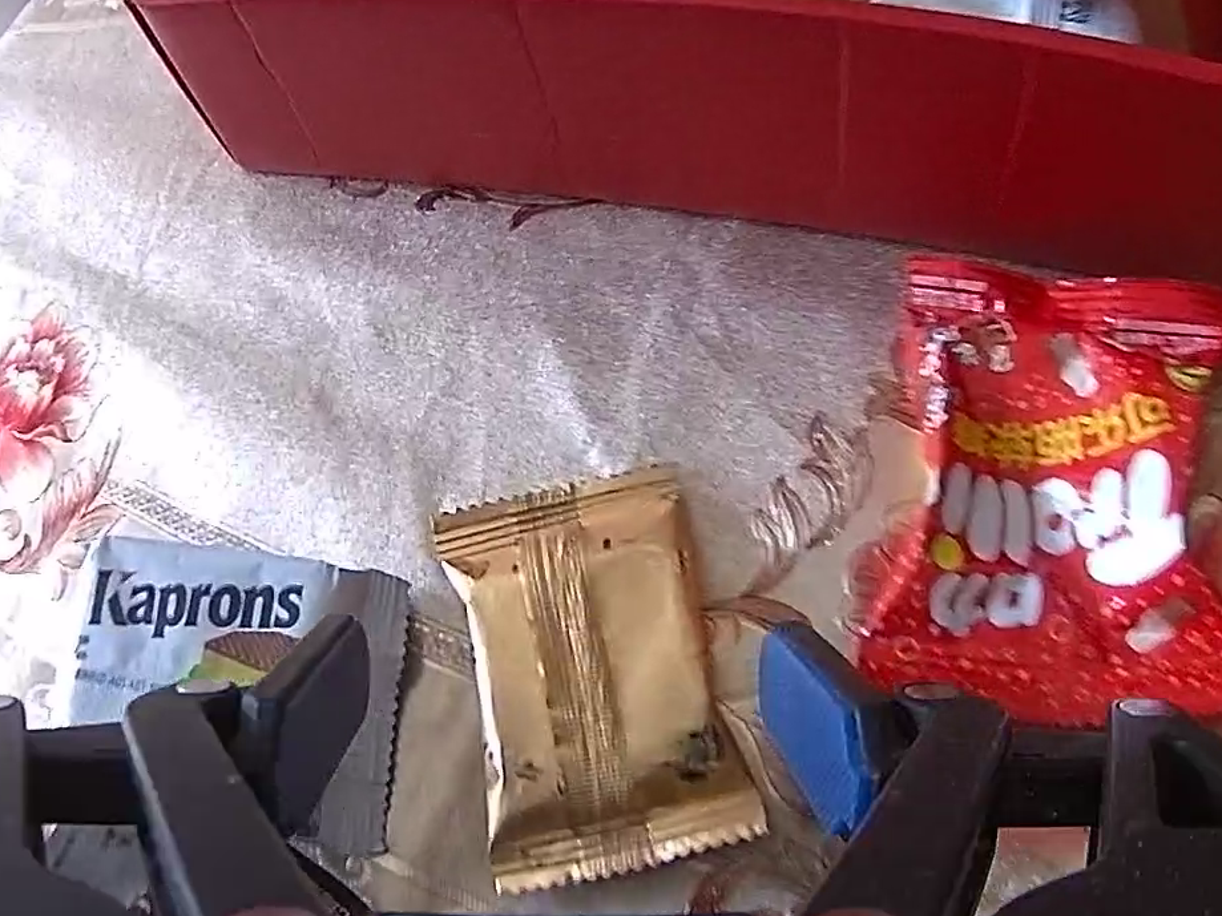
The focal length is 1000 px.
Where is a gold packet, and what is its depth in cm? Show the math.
Location: (614, 766)
Opposite edges: (480, 702), (705, 658)
Size in pixels = sqrt((705 - 480)**2 + (702 - 658)**2) = 229 px
True size ~ 4.3 cm
Distance from the camera = focal length * true size / size in pixels = 1000 * 4.3 / 229 = 18.8 cm
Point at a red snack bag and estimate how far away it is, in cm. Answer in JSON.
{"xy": [1043, 586], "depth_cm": 16.3}
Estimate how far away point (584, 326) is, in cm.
22.4
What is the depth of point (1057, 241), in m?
0.195
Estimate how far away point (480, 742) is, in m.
0.187
